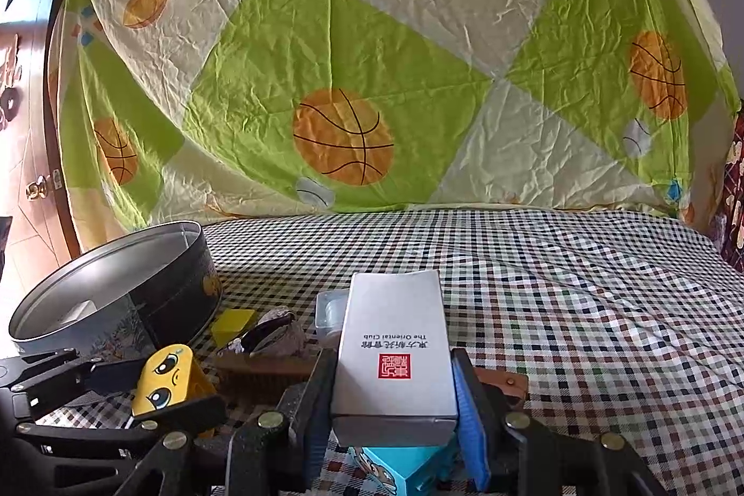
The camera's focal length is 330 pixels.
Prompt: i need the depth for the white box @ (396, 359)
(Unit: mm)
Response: 111

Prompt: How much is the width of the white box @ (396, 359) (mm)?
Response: 39

